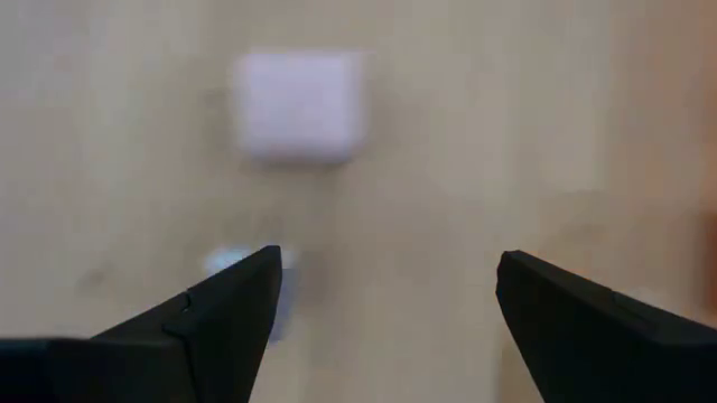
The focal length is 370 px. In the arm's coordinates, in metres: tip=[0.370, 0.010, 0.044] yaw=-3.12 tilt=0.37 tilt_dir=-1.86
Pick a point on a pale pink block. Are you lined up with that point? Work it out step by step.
Pale pink block: pixel (299, 103)
Where the gripper would land: (365, 238)
Error right in the picture: about -0.029 m
Error up in the picture: about 0.053 m
Picture right, in the arm's axes = (cos(yaw), sin(yaw)) = (cos(-3.12), sin(-3.12)) = (-1.000, -0.022)
Picture up, in the arm's axes = (-sin(yaw), cos(yaw)) = (0.022, -1.000)
Move = error right * picture right + error up * picture up = -0.029 * (-1.000, -0.022) + 0.053 * (0.022, -1.000) = (0.030, -0.052) m
New position = tip + move = (0.370, 0.010) + (0.030, -0.052) = (0.400, -0.042) m
Length of the move = sqrt(0.030^2 + (-0.052)^2) = 0.060 m
Lined up (within 0.02 m)? 0.060 >= 0.02, so no
